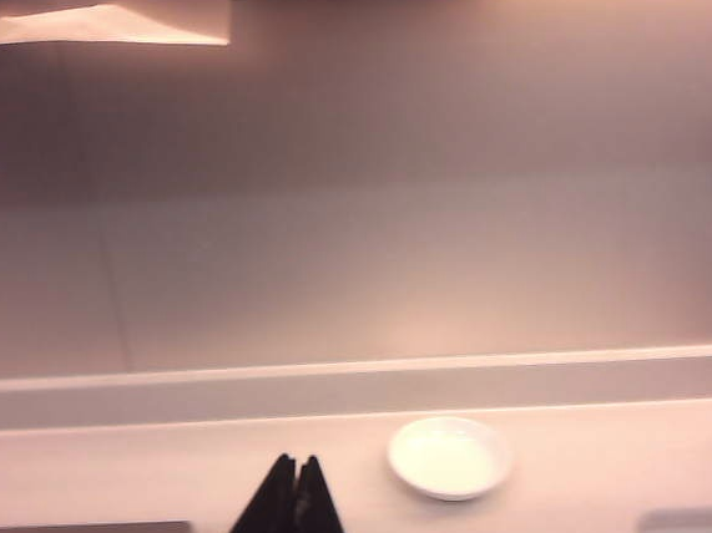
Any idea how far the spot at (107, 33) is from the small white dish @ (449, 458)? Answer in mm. Roughly 436mm
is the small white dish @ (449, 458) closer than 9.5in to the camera Nope
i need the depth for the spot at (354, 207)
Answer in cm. Roughly 53.0cm
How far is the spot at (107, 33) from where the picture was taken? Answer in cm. Roughly 41.0cm
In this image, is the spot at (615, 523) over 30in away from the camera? Nope
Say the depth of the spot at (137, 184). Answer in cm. Roughly 52.5cm
